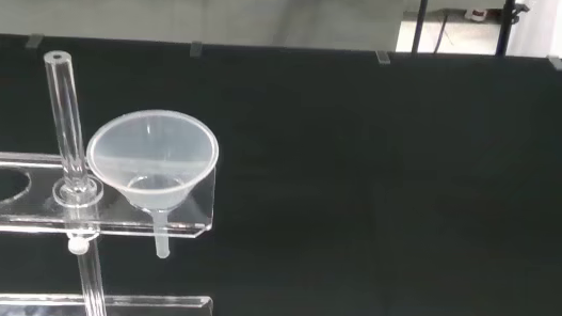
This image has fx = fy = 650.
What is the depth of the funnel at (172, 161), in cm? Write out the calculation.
Actual size ≈ 7.7 cm
Endpoints: (126, 198), (211, 131)
Size in the image = √((211 - 126)² + (198 - 131)²) = 108 px
Depth = focal length · actual size / size in the image = 650 · 7.7 / 108 = 46.3 cm
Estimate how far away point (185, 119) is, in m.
0.48
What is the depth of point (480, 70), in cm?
102.5
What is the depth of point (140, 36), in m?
1.22
